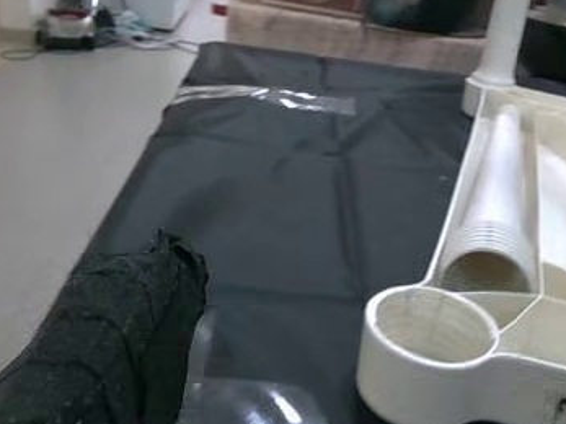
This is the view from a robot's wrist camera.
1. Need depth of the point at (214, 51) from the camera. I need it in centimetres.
approximately 82.9 centimetres
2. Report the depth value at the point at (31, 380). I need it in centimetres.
approximately 6.8 centimetres
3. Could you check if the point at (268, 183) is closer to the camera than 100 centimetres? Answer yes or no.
yes
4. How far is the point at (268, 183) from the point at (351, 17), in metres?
approximately 0.781 metres
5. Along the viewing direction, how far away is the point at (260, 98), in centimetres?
approximately 66.4 centimetres
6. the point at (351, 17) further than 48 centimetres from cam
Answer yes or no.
yes
